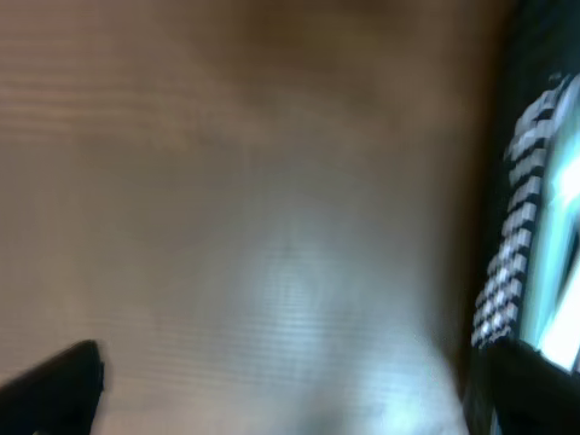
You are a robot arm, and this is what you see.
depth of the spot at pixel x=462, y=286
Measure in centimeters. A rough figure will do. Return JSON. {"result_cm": 24}
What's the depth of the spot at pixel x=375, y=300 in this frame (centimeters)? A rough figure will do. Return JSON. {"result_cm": 25}
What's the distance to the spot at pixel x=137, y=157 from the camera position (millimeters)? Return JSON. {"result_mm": 250}
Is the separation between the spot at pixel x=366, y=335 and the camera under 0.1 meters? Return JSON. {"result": false}
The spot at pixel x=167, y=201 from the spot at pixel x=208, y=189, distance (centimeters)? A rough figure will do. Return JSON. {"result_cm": 3}
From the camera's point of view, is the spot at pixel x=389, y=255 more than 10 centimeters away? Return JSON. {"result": true}
